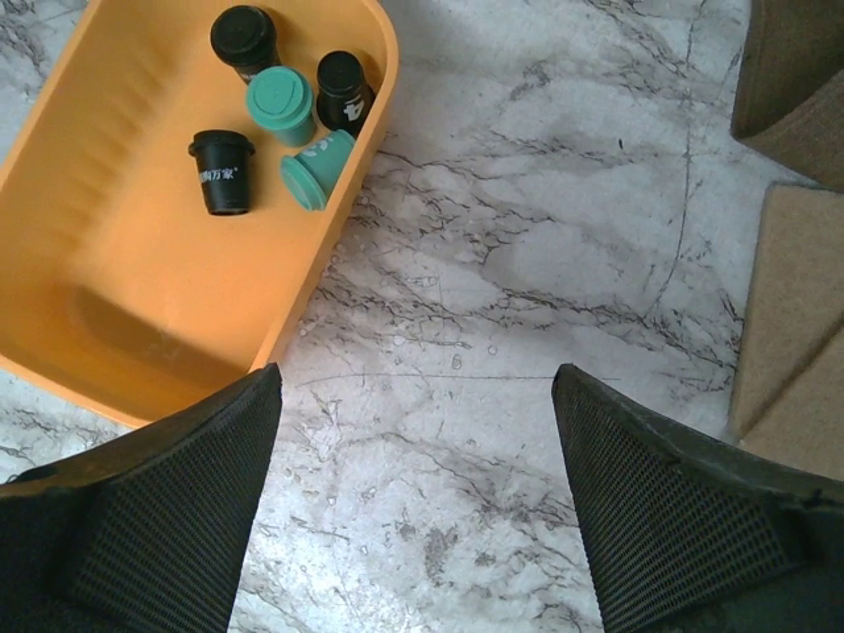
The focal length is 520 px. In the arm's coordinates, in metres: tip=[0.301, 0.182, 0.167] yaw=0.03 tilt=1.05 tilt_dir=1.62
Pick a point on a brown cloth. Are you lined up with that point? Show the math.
Brown cloth: at (781, 132)
Going straight down, the gripper lands at: (424, 394)
Error right in the picture ~ 0.196 m
Error up in the picture ~ 0.138 m
Picture right, in the arm's axes = (cos(yaw), sin(yaw)) = (cos(0.03), sin(0.03)) = (1.000, 0.030)
Picture up, in the arm's axes = (-sin(yaw), cos(yaw)) = (-0.030, 1.000)
Move = error right * picture right + error up * picture up = 0.196 * (1.000, 0.030) + 0.138 * (-0.030, 1.000) = (0.192, 0.144) m
New position = tip + move = (0.301, 0.182) + (0.192, 0.144) = (0.493, 0.326) m
Length of the move = sqrt(0.192**2 + 0.144**2) = 0.240 m
Lined up (within 0.02 m)? 0.240 >= 0.02, so no
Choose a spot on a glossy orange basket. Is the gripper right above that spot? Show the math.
Glossy orange basket: at (141, 302)
Going straight down, the gripper lands at: (424, 394)
Error right in the picture ~ -0.169 m
Error up in the picture ~ 0.054 m
Picture right, in the arm's axes = (cos(yaw), sin(yaw)) = (cos(0.03), sin(0.03)) = (1.000, 0.030)
Picture up, in the arm's axes = (-sin(yaw), cos(yaw)) = (-0.030, 1.000)
Move = error right * picture right + error up * picture up = -0.169 * (1.000, 0.030) + 0.054 * (-0.030, 1.000) = (-0.171, 0.049) m
New position = tip + move = (0.301, 0.182) + (-0.171, 0.049) = (0.130, 0.231) m
Length of the move = sqrt((-0.171)**2 + 0.049**2) = 0.178 m
Lined up (within 0.02 m)? 0.178 >= 0.02, so no
